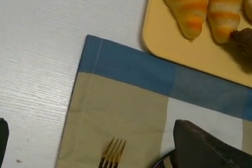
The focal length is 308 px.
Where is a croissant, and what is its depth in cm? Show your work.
Location: (224, 5)
Opposite edges: (208, 5), (240, 7)
Apparent size = sqrt((240 - 208)^2 + (7 - 5)^2) = 32 px
True size ≈ 5.3 cm
Depth = focal length * true size / apparent size = 308 * 5.3 / 32 = 51.0 cm
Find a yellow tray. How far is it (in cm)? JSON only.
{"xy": [200, 53], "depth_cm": 50.9}
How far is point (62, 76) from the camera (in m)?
0.438
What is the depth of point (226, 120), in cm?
49.8
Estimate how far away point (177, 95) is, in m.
0.480
